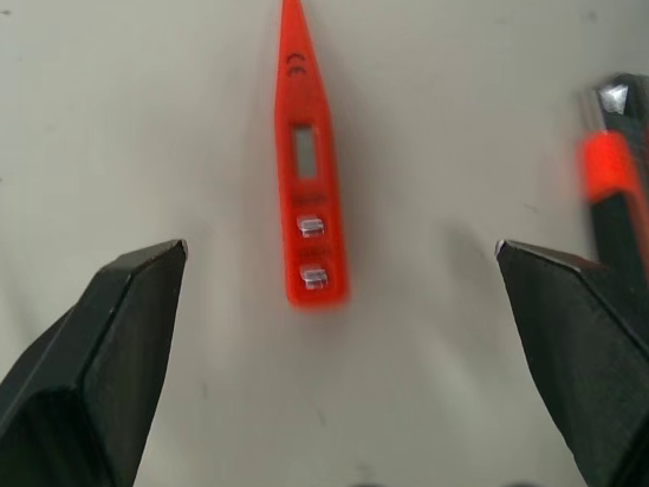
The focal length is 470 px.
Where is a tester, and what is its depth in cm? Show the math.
Position in the image: (303, 173)
Opposite edges: (275, 133), (330, 128)
Apparent span = √((330 - 275)² + (133 - 128)²) = 55 px
Actual span ≈ 1.7 cm
Depth = focal length × actual span / apparent span = 470 × 1.7 / 55 = 14.5 cm
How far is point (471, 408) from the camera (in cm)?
13.2
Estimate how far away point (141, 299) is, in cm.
7.6
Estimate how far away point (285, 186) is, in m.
0.141
